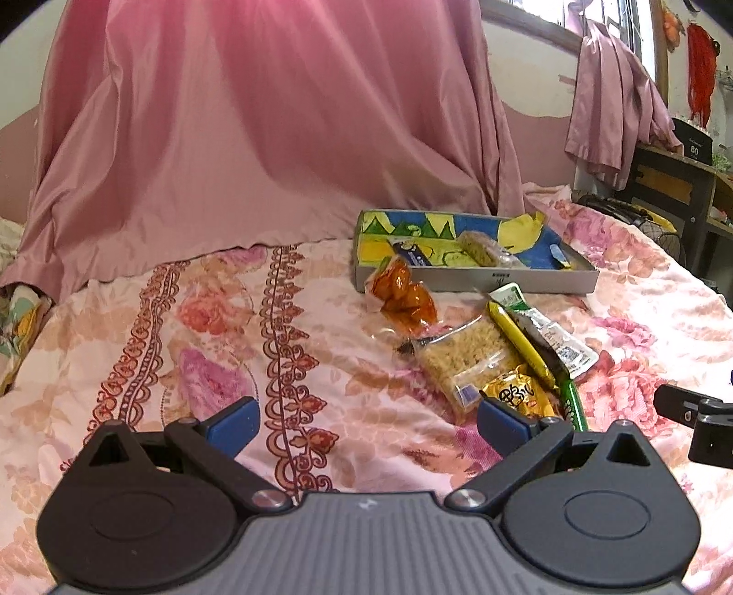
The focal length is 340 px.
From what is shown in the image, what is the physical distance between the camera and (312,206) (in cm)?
60.6

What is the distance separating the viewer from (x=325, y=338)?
1.106 ft

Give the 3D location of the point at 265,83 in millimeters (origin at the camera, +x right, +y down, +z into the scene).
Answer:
(-177, -403, 459)

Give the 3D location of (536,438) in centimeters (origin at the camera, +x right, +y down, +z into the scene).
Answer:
(4.6, 3.3, 8.0)

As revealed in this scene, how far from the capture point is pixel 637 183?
749mm

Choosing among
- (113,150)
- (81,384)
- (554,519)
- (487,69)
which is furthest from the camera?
(487,69)

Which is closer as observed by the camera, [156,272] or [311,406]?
[311,406]

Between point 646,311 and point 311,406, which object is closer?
point 311,406

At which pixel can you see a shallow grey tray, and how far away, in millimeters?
[477,279], 403 millimeters

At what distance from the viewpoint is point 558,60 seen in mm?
610

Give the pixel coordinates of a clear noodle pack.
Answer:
(467,362)

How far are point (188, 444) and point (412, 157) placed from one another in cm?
55.6

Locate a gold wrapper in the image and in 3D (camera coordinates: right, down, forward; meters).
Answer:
[516, 394], at (0.121, 0.063, 0.256)

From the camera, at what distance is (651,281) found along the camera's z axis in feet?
1.404

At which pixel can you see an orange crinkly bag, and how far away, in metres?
(403, 298), 0.366 metres

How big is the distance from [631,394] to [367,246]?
0.431 m

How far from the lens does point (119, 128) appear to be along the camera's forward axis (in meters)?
0.368

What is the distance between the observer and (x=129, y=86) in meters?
0.368

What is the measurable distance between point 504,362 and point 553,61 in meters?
0.881

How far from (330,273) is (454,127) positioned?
15.41 inches

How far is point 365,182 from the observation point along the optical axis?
57.9cm
